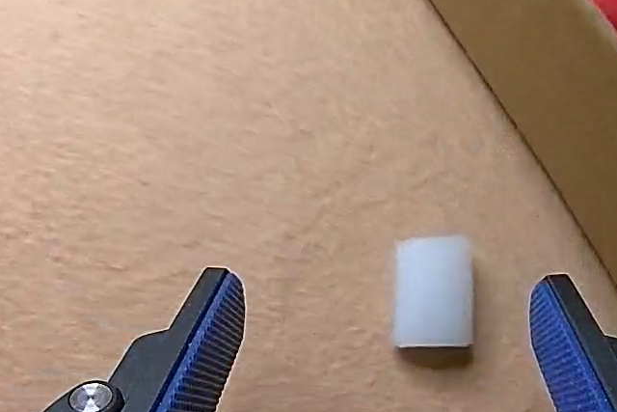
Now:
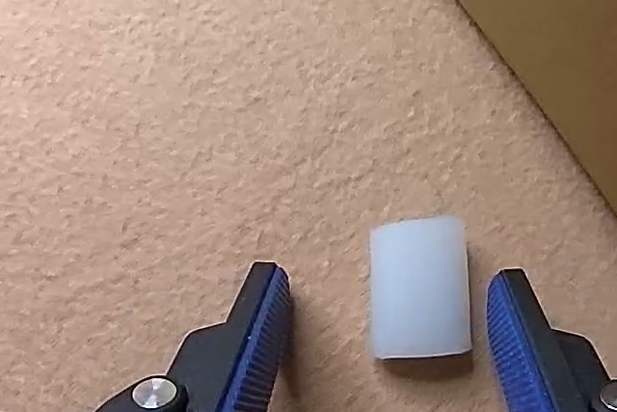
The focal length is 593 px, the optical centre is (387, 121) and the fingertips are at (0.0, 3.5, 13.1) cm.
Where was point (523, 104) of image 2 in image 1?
[520, 150]
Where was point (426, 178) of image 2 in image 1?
[439, 205]
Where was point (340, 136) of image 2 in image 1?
[370, 166]
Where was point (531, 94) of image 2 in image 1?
[528, 142]
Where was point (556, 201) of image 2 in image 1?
[542, 229]
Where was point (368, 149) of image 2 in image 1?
[393, 178]
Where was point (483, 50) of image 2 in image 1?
[490, 103]
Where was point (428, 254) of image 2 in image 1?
[441, 266]
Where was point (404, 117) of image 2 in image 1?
[422, 154]
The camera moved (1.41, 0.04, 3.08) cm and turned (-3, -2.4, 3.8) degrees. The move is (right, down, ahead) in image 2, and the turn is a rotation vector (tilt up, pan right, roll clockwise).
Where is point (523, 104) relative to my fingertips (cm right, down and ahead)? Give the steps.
In image 1: (520, 150)
Lens distortion: small
Without the rotation = (520, 150) rotated by (3, 2.4, -3.8) degrees = (547, 109)
Shift in x = 547 - 523 = 24 px
Pixels from centre = 547 - 387 = 160 px
Depth = (focal length × move right - pixels from centre × move ahead) / shift = (593 × 1.41 - 160 × 3.08) / 24 = (836.13 - 492.8) / 24 = 343.33 / 24 = 14.3 cm
Right of the camera = (x - centre x) × depth / focal length = (523 - 387) × 14.3 / 593 = 3.3 cm
Down from the camera = (y - centre y) × depth / focal length = (104 - 121) × 14.3 / 593 = -0.4 cm
From the fingertips = (right, down, depth) - fingertips = (3.3, -0.4, 14.3) - (0.0, 3.5, 13.1) = (3.3, -3.9, 1.2) cm
Would closing now pinch that exact spot? no
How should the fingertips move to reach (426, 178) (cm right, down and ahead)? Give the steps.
In image 1: (439, 205)
Lens distortion: small
Without the rotation = (439, 205) rotated by (3, 2.4, -3.8) degrees = (468, 169)
Shift in x = 468 - 426 = 42 px
Pixels from centre = 468 - 387 = 81 px
Depth = (focal length × move right - pixels from centre × move ahead) / shift = (593 × 1.41 - 81 × 3.08) / 42 = (836.13 - 249.48) / 42 = 586.65 / 42 = 14.0 cm
Right of the camera = (x - centre x) × depth / focal length = (426 - 387) × 14.0 / 593 = 0.9 cm
Down from the camera = (y - centre y) × depth / focal length = (178 - 121) × 14.0 / 593 = 1.3 cm
From the fingertips = (right, down, depth) - fingertips = (0.9, 1.3, 14.0) - (0.0, 3.5, 13.1) = (0.9, -2.2, 0.9) cm
Would closing now pinch that exact spot? no
